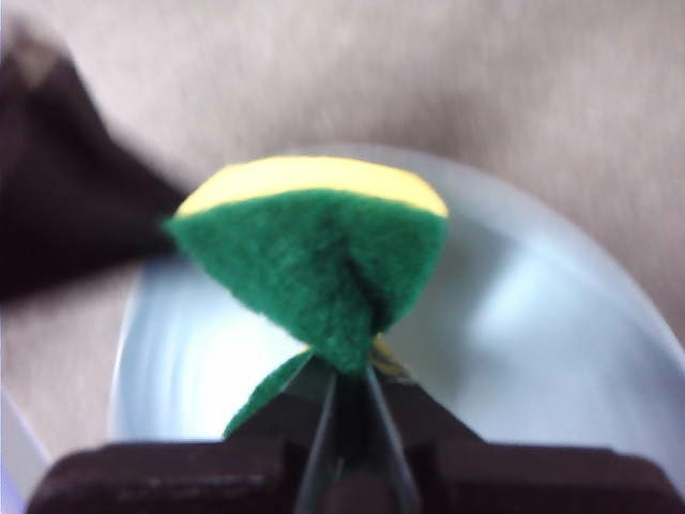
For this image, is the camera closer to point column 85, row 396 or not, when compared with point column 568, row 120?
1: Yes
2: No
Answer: 2
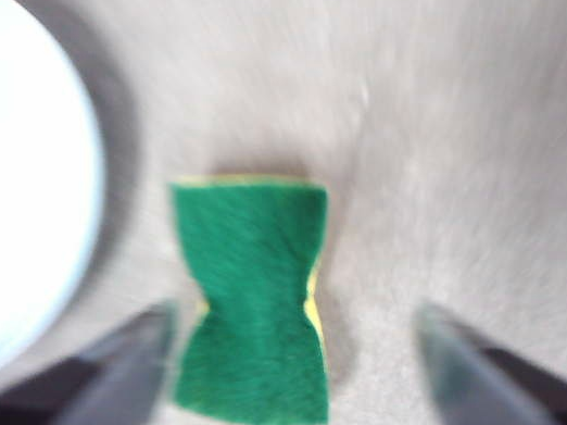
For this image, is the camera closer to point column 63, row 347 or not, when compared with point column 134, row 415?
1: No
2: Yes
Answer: 1
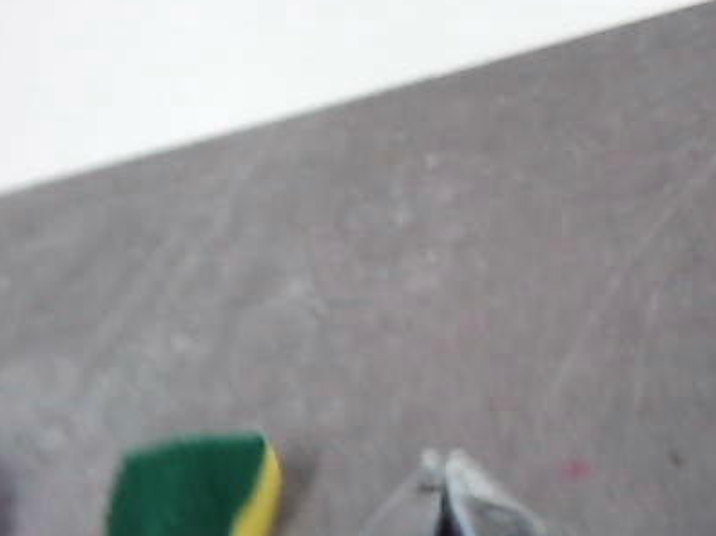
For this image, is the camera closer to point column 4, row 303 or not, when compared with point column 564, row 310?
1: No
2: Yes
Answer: 1
